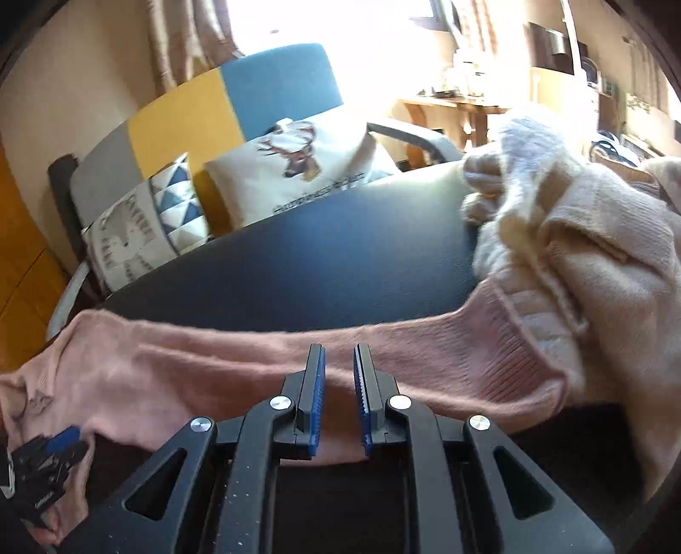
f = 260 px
### Figure out the depth difference between point [382, 76] and the closer point [370, 226]
Tell me briefly.
by 23.8 inches

### What's the z-distance of point [158, 187] from the camera? Tell me briefly.
24.0 inches from the camera.

### I'd like the distance from the camera to point [402, 277]. Tell me briefly.
8.1 inches, roughly.

### How much extra depth does point [243, 129] have over point [389, 307]? Tell me briefly.
Looks like 19.8 inches.

### Report the depth value at point [342, 297]. Tell me briefly.
8.2 inches or so.

### Find the real distance, not the image one, between point [382, 76] and point [243, 129]. Tell me briefly.
I'd say 26.7 inches.

